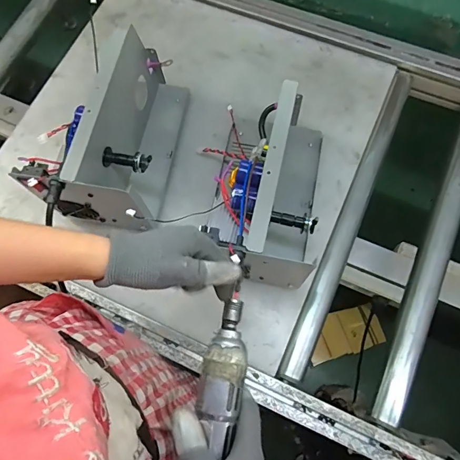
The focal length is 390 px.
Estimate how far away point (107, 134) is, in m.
0.541
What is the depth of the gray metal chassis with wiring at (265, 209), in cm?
56.2
